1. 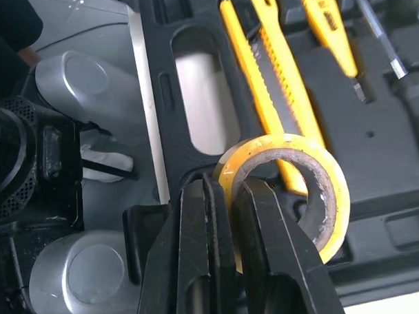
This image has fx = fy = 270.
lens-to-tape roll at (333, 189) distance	8.8 cm
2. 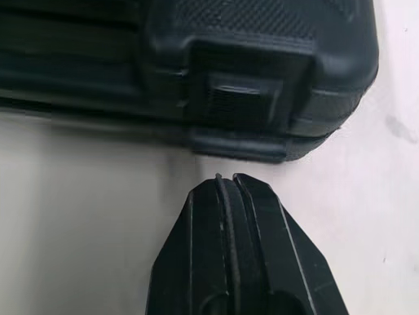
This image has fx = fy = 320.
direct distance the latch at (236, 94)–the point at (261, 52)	1.3 cm
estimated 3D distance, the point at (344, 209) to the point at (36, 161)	11.8 cm
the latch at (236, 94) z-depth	8.4 cm
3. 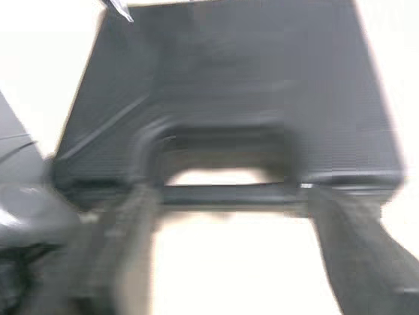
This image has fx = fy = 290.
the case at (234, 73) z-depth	21.2 cm
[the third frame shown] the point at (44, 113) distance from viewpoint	30.0 cm
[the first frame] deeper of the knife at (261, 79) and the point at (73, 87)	The point at (73, 87)
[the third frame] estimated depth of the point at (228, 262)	20.6 cm
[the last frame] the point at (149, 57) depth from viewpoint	23.3 cm
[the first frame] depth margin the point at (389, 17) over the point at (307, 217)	6.4 cm
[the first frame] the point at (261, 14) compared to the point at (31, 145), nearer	The point at (261, 14)
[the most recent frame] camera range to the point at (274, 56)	21.5 cm
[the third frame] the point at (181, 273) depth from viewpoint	20.6 cm
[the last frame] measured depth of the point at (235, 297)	19.5 cm
